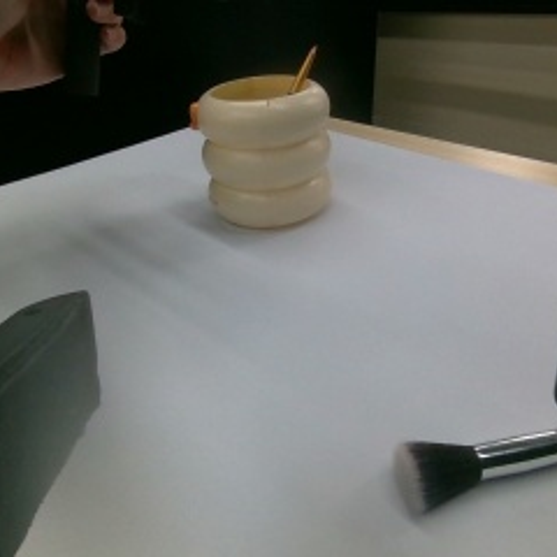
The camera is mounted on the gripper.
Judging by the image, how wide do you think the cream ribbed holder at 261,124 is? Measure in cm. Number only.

9.6

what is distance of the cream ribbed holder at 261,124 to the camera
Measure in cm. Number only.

34.7

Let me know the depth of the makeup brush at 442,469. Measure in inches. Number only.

7.4

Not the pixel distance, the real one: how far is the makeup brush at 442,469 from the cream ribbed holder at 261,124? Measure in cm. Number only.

25.0

